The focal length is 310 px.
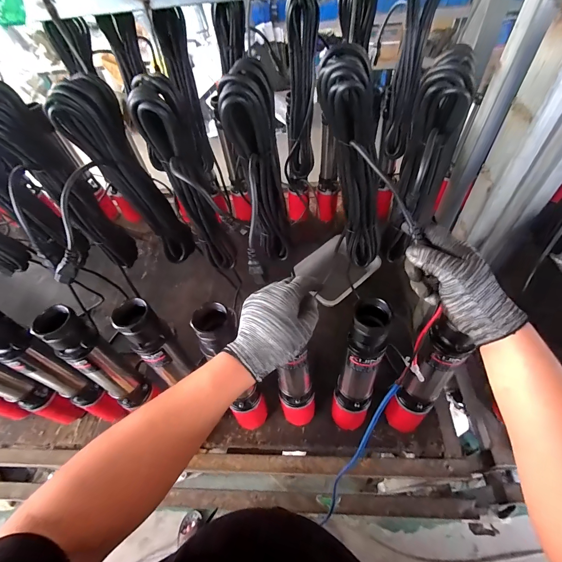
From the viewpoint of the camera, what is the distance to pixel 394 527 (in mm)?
1256

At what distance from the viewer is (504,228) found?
2.028 feet

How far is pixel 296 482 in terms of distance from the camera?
4.407 ft

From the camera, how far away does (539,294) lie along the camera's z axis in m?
0.863

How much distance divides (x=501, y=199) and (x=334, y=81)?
1.165 ft

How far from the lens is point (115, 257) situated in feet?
2.036

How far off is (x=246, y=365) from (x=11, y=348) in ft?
1.364

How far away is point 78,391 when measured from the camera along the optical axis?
0.649 meters

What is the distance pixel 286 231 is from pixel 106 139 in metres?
0.308

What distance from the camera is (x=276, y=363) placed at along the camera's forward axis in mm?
380

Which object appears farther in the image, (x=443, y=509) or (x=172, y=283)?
(x=172, y=283)

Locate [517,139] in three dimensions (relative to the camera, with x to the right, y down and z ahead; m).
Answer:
(0.334, -0.200, 0.432)

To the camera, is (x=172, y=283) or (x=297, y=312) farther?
(x=172, y=283)

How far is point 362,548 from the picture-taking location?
1215 millimetres

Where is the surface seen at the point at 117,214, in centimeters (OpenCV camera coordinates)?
(-68.6, -28.1, 129.0)

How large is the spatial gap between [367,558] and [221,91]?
159.2 cm

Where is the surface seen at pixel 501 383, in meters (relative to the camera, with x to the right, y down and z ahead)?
(0.242, 0.112, 0.338)

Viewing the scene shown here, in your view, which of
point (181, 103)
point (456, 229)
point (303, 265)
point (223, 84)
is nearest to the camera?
point (223, 84)

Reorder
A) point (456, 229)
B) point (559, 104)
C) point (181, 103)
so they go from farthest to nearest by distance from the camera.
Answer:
point (181, 103)
point (456, 229)
point (559, 104)

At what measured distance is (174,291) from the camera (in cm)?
104.1

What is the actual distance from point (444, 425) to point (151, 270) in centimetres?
102.4

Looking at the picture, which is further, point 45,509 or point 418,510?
point 418,510

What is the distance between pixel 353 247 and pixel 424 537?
4.464 ft
